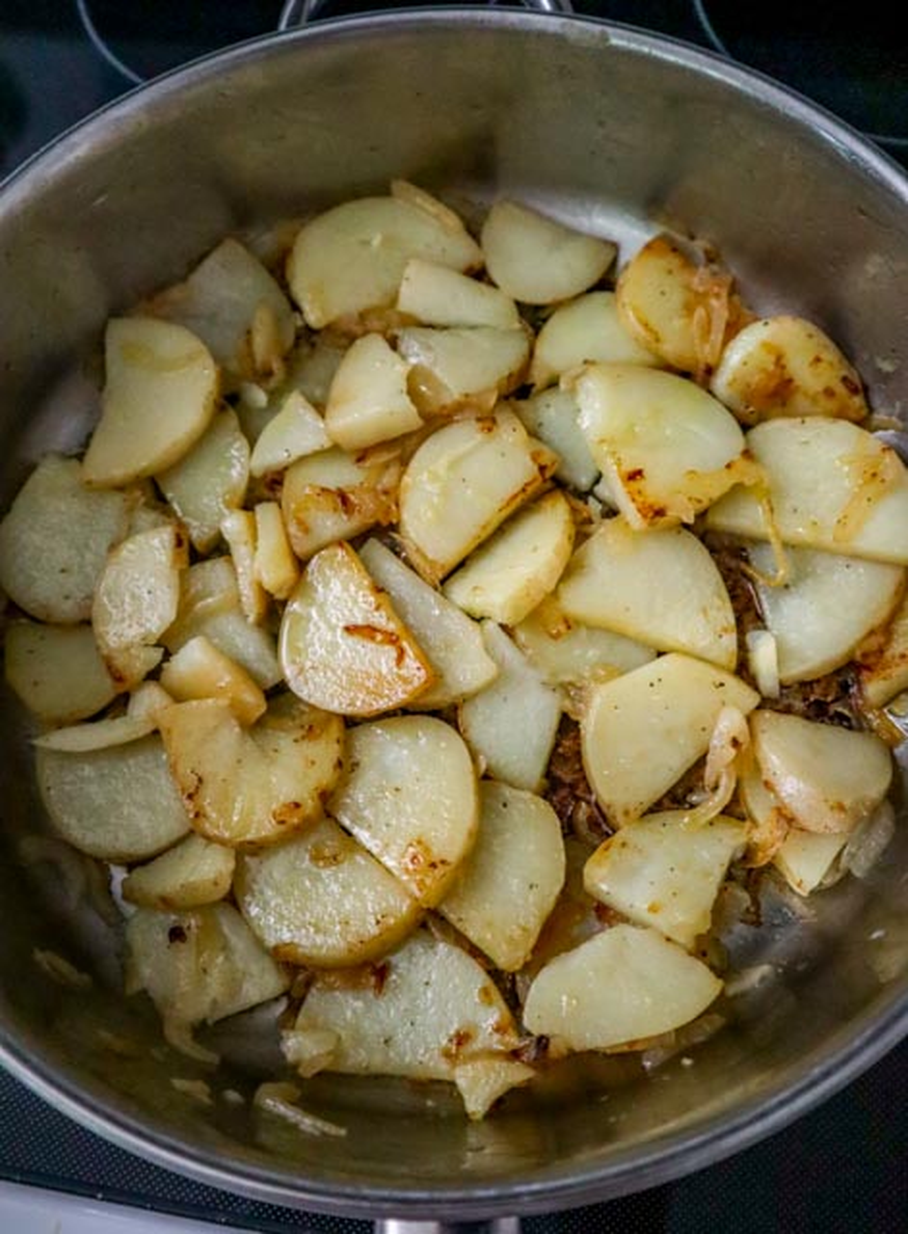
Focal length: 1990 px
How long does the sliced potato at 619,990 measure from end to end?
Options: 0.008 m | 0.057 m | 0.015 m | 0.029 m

0.057 m

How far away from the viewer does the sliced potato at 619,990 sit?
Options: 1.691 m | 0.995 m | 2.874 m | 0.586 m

0.586 m

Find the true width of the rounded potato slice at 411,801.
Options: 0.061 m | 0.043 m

0.043 m

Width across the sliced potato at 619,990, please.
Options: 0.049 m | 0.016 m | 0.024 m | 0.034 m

0.034 m

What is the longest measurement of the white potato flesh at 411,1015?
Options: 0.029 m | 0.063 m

0.063 m

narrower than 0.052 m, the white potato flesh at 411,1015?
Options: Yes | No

Yes

